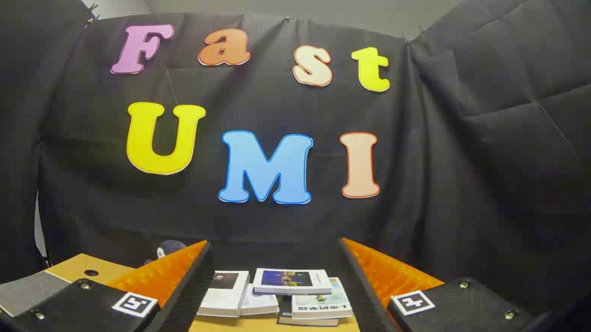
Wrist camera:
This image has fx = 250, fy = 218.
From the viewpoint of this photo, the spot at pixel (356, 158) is thirty-nine inches away.
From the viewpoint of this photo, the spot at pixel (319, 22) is forty-one inches away.
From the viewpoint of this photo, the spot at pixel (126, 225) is thirty-two inches away.
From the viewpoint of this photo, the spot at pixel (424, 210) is thirty-seven inches away.
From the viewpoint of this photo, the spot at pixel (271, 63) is thirty-nine inches away.
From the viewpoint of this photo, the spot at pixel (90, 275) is twenty-three inches away.
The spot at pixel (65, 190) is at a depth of twenty-nine inches.
